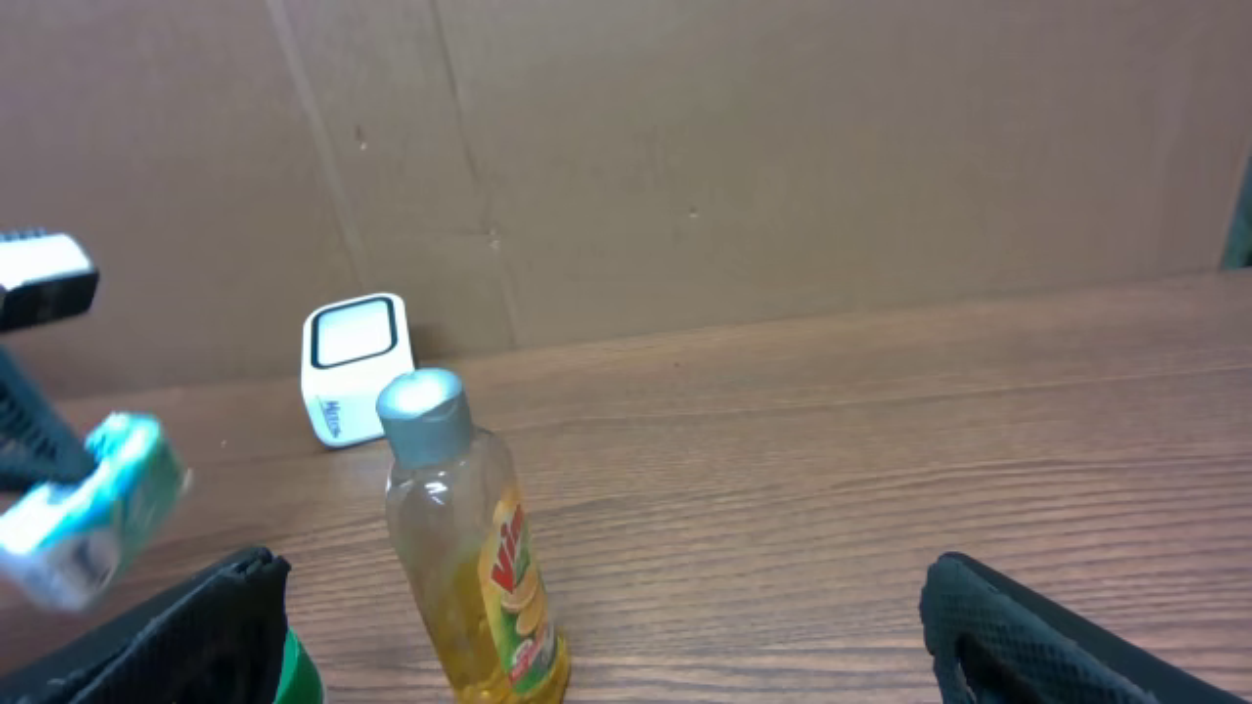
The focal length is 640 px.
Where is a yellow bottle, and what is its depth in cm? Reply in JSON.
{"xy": [458, 528], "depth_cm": 23.0}
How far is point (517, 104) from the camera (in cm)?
56.1
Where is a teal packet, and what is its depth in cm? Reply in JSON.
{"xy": [75, 527], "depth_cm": 27.2}
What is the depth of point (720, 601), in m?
0.324
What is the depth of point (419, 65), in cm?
55.2
